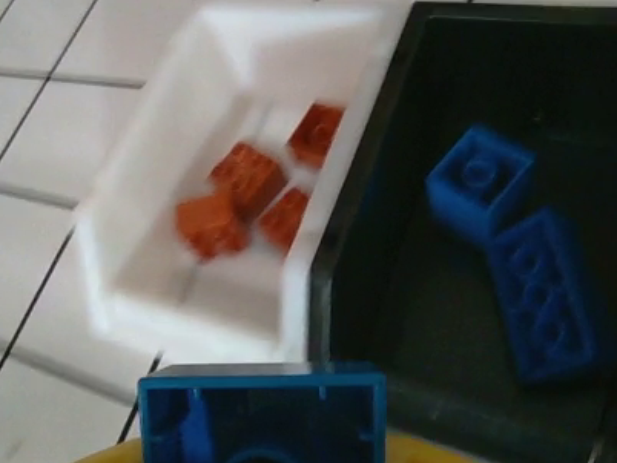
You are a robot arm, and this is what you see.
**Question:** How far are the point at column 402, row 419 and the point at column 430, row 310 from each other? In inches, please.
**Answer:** 2.6

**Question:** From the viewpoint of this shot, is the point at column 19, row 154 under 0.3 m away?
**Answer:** No

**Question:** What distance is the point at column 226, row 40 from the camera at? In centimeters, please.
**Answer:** 33.2

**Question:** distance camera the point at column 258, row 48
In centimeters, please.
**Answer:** 32.9

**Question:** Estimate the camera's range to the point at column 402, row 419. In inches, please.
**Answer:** 9.3

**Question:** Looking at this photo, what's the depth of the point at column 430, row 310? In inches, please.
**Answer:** 11.3

